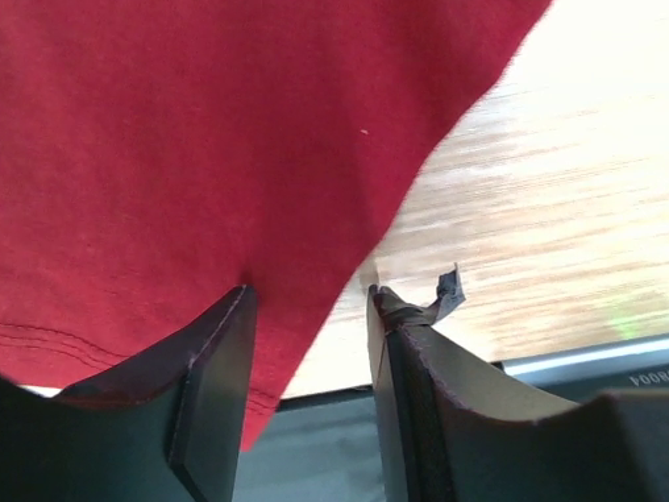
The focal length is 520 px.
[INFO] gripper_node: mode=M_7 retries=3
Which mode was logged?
The logged mode was M_7.
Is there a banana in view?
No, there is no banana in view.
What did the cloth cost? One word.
Unknown.
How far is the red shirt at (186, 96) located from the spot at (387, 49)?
It's about 4.8 cm.
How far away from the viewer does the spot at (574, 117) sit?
13.0 cm, roughly.
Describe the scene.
A piece of red fabric with a stitched hem lies across a light wood-grain surface. Two dark gripper fingers reach in from the bottom, and the right one has a torn bit of dark material at its tip. A dark grey object with a pale edge runs along the lower part of the view.
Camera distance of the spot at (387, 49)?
About 11.7 cm.
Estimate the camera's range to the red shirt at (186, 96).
The depth is 11.9 cm.
